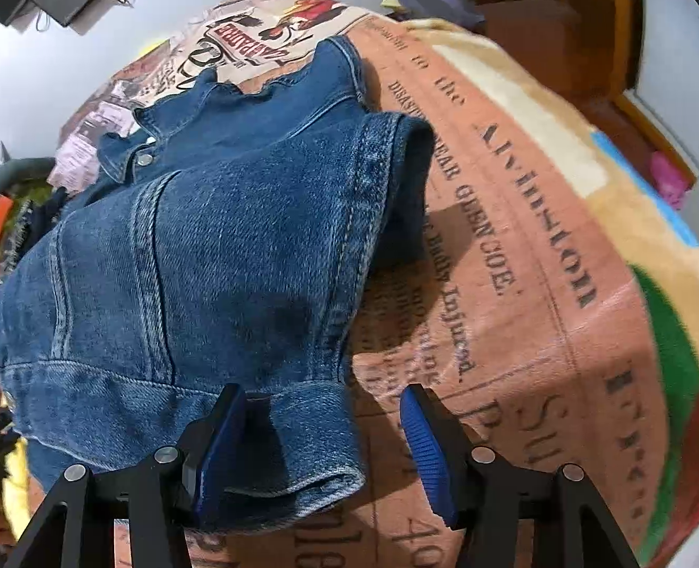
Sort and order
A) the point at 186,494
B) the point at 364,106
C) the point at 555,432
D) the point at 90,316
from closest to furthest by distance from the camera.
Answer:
the point at 186,494 → the point at 555,432 → the point at 90,316 → the point at 364,106

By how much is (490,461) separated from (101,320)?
0.16 m

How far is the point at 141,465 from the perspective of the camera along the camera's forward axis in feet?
0.19

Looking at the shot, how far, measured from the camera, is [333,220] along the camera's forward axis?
103 mm

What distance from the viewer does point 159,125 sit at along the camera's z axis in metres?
0.29

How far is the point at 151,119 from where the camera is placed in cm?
29.7

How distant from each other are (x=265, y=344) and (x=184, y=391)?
0.04m

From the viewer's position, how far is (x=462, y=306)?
0.12m

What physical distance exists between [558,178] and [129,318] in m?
0.20

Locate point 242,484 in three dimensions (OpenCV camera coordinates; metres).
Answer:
(-0.034, 0.065, 0.087)

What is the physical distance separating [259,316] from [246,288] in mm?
11

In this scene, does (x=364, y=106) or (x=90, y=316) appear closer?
(x=90, y=316)

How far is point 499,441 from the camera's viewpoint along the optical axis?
0.09 metres

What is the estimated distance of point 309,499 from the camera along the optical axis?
0.09 metres

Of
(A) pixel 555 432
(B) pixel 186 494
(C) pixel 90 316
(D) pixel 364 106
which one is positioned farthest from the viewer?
(D) pixel 364 106

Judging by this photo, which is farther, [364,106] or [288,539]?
[364,106]

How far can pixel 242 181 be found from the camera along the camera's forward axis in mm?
105

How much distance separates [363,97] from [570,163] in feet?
0.40

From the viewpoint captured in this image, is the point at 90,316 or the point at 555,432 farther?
the point at 90,316

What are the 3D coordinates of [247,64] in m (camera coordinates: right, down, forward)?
(-0.127, -0.299, 0.347)

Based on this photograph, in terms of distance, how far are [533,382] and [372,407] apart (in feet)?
0.20

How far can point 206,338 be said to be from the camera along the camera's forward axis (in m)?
0.11

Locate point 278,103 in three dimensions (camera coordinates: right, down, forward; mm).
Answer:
(-55, -153, 237)
